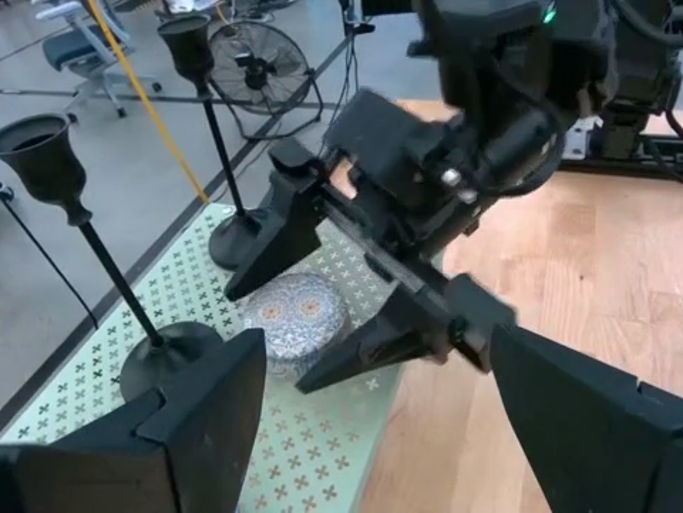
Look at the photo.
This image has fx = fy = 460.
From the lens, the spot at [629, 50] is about 48 cm away.
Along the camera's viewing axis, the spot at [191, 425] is 6 cm out.
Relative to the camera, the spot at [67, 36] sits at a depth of 295 cm.
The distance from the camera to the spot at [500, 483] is 35 cm.
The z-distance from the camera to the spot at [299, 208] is 28 cm.
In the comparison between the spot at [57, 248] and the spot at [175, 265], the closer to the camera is the spot at [175, 265].
